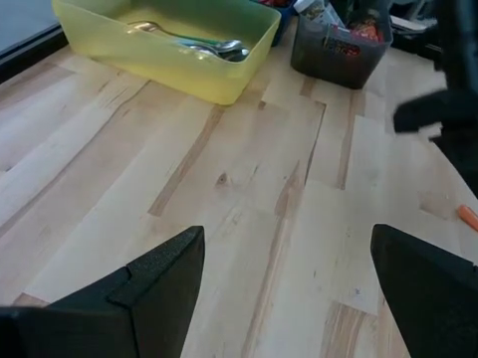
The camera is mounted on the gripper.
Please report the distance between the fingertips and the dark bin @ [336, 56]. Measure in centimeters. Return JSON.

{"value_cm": 42.6}

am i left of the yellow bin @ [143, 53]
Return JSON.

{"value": false}

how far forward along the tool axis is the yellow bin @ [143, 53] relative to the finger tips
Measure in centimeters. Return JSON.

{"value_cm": 32.1}

